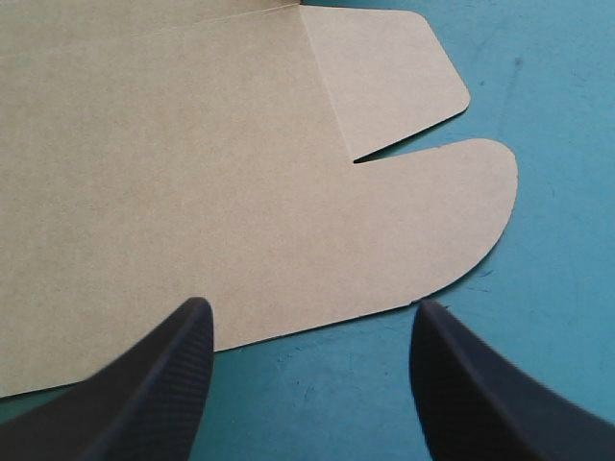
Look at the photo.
How far forward until the jaws are level with the box near (192, 173)?
A. 41.2 centimetres
B. 19.6 centimetres
C. 86.6 centimetres
Answer: B.
Which way is the box near (192, 173) from the fingertips, left or right, and how far?
A. right: 7.7 centimetres
B. left: 7.7 centimetres
Answer: B.
